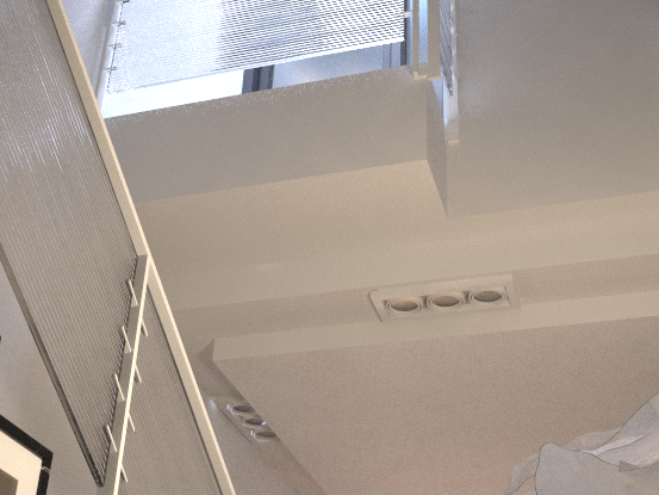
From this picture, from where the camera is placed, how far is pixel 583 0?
5.09 m

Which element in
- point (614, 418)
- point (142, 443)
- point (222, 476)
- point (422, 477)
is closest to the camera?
point (142, 443)

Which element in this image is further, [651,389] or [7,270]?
[651,389]

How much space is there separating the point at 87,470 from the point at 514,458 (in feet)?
8.93

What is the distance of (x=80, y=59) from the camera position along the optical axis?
2.84 metres

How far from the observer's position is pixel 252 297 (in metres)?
4.95

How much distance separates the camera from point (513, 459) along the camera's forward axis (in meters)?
6.17

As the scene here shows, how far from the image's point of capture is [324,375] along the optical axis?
17.4 ft

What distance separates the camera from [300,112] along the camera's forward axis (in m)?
4.63

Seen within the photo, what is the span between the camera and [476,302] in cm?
481

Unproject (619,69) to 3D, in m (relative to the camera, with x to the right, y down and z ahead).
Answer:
(1.30, -0.79, 4.81)

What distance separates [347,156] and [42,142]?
1.98 metres

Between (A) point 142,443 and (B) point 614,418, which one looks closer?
(A) point 142,443

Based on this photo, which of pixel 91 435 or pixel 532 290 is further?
pixel 532 290

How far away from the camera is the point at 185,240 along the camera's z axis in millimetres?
4877

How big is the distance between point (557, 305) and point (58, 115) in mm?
2793

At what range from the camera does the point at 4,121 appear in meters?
2.46

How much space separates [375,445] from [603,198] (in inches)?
88.8

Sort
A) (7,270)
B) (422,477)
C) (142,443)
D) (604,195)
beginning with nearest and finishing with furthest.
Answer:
(7,270) < (142,443) < (604,195) < (422,477)

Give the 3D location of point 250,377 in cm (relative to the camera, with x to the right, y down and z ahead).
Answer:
(-40, 66, 535)

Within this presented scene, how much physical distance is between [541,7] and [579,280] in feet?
4.50

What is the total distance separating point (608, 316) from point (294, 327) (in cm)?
148

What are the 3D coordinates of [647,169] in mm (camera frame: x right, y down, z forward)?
(1338, -323, 4489)
